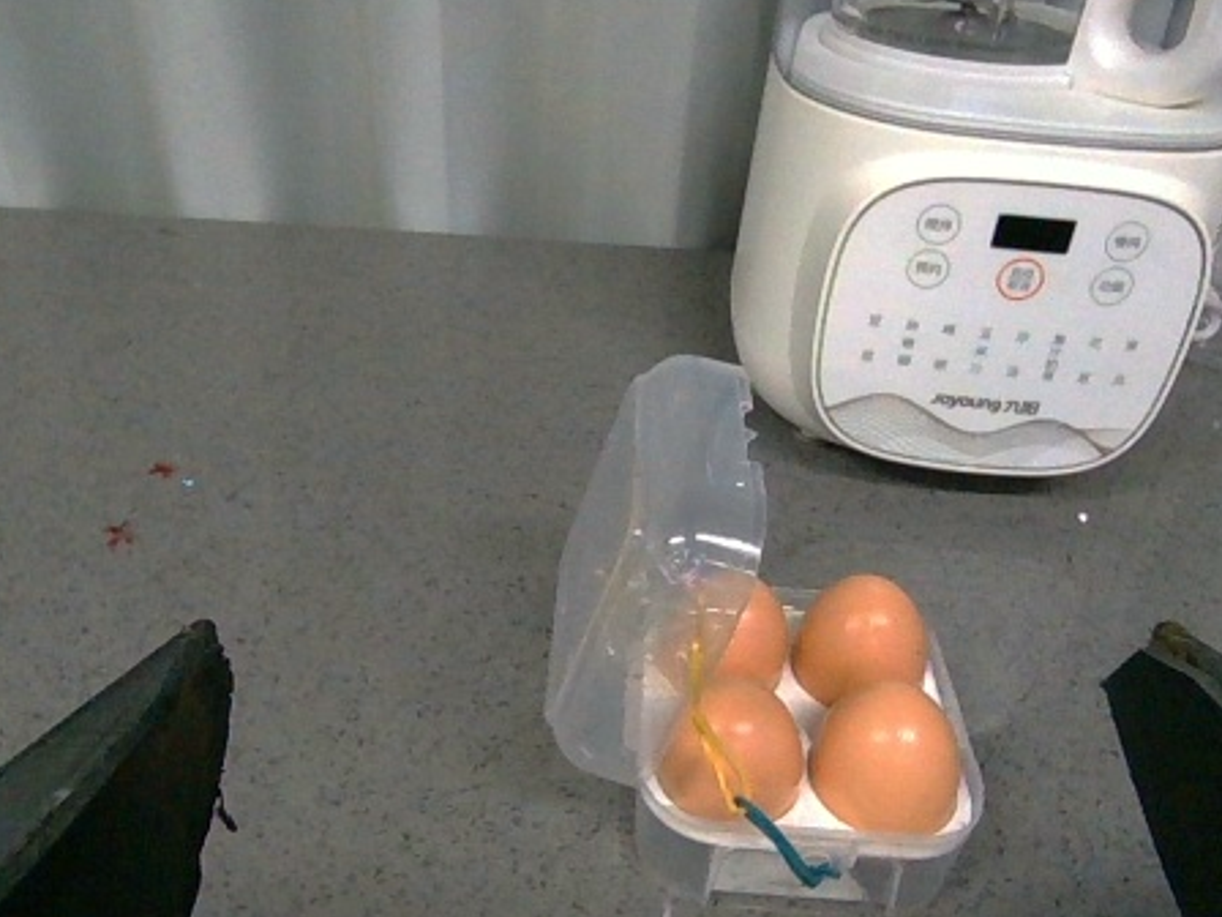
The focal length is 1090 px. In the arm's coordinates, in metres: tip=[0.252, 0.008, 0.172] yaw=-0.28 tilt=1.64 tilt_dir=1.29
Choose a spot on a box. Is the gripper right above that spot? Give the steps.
Box: pixel (811, 831)
Spot straight below the gripper: below the picture
Gap right in the picture ≈ 0.062 m
Gap up in the picture ≈ 0.139 m
Picture right, in the arm's axes = (cos(yaw), sin(yaw)) = (cos(-0.28), sin(-0.28)) = (0.961, -0.276)
Picture up, in the arm's axes = (-sin(yaw), cos(yaw)) = (0.276, 0.961)
Move = gap right × picture right + gap up × picture up = 0.062 × (0.961, -0.276) + 0.139 × (0.276, 0.961) = (0.098, 0.116) m
Target = tip + move = (0.252, 0.008) + (0.098, 0.116) = (0.350, 0.124) m
Length of the move = √(0.098² + 0.116²) = 0.152 m
Lined up (within 0.02 m)? 0.152 ≥ 0.02, so no
